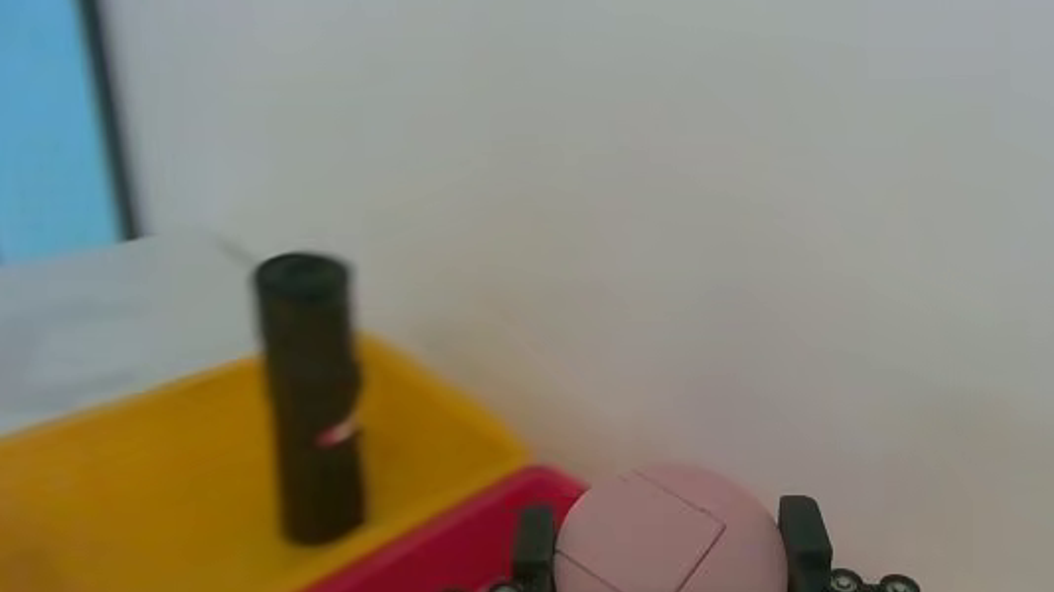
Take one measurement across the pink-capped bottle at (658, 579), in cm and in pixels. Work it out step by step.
Physical size ≈ 4.7 cm
Endpoints: (558, 588), (786, 569)
Size in pixels = √((786 − 558)² + (588 − 569)²) = 229 px
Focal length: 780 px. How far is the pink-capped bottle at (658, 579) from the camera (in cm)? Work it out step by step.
Depth = focal length × physical size / size in pixels = 780 × 4.7 / 229 = 16.0 cm
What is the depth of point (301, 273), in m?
0.29
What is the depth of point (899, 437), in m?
0.30
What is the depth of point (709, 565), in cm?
15.8
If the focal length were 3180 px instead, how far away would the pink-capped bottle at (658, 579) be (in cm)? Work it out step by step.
Depth = focal length × physical size / size in pixels = 3180 × 4.7 / 229 = 65.3 cm
